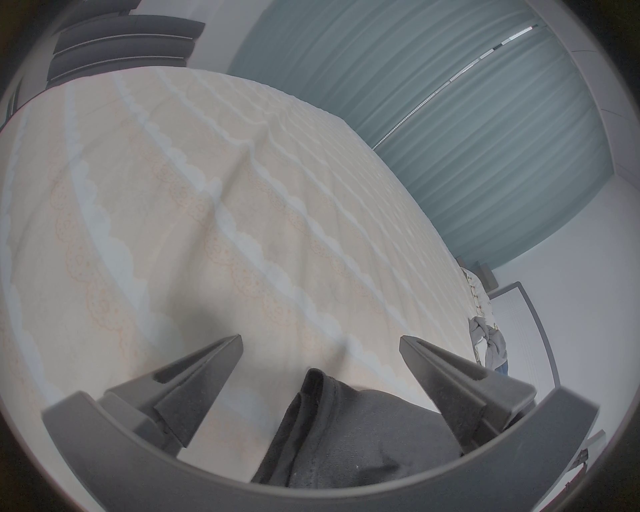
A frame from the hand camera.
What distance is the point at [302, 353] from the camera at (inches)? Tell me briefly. Looks like 4.2 in.
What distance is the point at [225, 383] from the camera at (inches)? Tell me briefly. Looks like 2.7 in.
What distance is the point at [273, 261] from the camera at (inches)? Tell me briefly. Looks like 5.0 in.
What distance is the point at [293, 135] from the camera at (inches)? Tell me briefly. Looks like 10.8 in.
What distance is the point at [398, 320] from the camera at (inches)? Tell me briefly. Looks like 7.8 in.
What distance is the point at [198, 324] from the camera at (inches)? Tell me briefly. Looks like 3.0 in.
